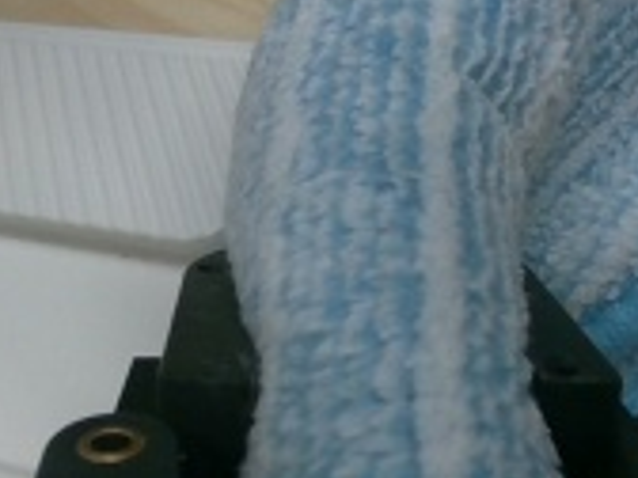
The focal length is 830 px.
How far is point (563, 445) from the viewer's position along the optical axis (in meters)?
0.07

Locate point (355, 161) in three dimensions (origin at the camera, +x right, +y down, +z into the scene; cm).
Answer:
(0.3, -0.7, 7.7)

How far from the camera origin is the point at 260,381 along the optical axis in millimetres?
73

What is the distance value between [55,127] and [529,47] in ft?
0.30

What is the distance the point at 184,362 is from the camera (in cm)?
7.4

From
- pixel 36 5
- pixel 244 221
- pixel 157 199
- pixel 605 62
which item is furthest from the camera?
pixel 36 5

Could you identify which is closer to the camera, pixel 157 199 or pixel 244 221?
pixel 244 221

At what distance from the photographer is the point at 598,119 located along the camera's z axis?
11.0 centimetres

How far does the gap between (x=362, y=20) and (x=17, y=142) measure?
3.39 inches

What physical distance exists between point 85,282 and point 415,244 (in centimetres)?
8.2

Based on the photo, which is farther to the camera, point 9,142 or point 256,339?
point 9,142

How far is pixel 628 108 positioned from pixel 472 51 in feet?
0.12

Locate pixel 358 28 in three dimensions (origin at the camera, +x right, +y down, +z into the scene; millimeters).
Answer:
(4, -21, 84)

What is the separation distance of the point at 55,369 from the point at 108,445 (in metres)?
0.07

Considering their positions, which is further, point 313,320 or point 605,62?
point 605,62

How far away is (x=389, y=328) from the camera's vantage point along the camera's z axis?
2.72 inches

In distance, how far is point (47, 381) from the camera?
0.13 metres

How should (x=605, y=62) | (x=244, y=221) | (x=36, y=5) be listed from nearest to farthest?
(x=244, y=221) < (x=605, y=62) < (x=36, y=5)

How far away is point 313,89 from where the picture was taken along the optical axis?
82 millimetres

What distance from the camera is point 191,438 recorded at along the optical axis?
73 mm

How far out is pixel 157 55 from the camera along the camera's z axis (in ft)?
0.51

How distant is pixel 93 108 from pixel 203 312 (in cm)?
8.0

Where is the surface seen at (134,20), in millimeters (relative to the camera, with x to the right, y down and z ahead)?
(-40, -48, 180)
